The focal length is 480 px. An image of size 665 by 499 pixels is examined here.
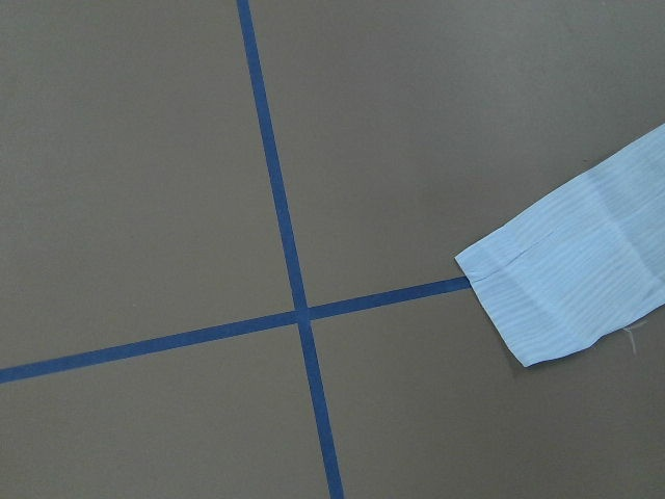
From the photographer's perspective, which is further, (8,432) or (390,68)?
(390,68)

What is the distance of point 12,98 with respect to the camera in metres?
0.386

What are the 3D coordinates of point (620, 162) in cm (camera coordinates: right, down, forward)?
(24.3, -7.6, 40.6)

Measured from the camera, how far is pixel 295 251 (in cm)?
38.0

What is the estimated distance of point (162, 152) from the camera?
386mm

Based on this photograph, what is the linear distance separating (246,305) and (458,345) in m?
0.167

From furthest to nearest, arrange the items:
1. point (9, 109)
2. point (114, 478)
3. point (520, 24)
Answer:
point (520, 24), point (9, 109), point (114, 478)

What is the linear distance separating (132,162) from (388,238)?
21.2 cm

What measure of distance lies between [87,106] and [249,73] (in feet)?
0.436

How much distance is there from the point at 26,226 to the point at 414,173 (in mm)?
306

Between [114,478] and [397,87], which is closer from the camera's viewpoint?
[114,478]

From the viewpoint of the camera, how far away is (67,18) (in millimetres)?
399

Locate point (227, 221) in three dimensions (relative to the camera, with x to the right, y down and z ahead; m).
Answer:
(-0.083, -0.024, 0.380)

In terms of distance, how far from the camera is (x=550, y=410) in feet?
1.220

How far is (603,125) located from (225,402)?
38.5cm

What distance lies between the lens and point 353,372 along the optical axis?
0.368 m

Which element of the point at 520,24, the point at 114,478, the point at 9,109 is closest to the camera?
the point at 114,478

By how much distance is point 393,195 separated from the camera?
39.2 cm

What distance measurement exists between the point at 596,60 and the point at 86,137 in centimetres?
43.6

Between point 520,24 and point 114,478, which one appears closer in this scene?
point 114,478

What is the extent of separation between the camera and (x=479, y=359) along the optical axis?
375 mm

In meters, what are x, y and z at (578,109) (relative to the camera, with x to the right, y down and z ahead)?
(0.210, -0.122, 0.414)

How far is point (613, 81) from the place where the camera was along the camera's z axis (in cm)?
42.0
